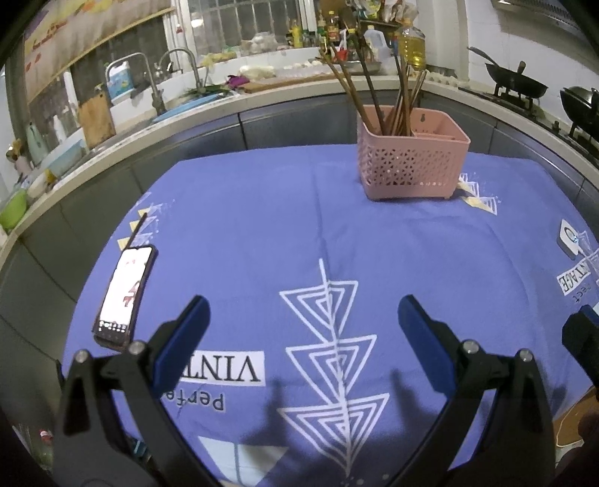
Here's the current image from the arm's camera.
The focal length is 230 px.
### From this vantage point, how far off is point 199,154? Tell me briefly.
Estimated at 630 millimetres.

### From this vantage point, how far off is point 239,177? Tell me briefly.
Estimated at 416 millimetres.

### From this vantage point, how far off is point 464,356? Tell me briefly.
Estimated at 58 millimetres.

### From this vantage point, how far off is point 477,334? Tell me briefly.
Estimated at 176 millimetres.

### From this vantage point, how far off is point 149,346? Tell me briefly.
Estimated at 65 millimetres.

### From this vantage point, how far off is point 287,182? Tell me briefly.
Estimated at 381 millimetres.

